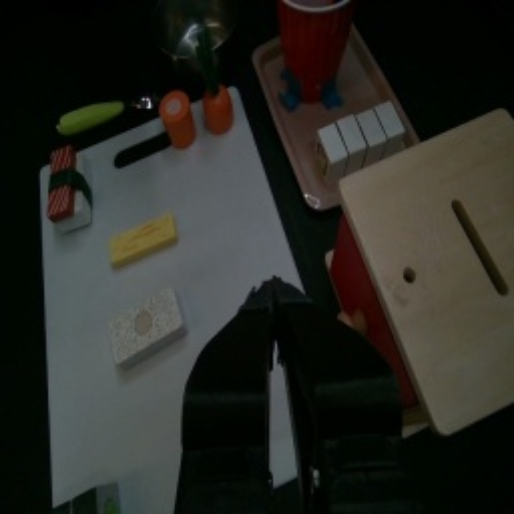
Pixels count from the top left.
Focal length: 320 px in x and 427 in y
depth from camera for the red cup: It's about 33.9 cm away.
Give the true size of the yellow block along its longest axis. Somewhere around 7.5 cm.
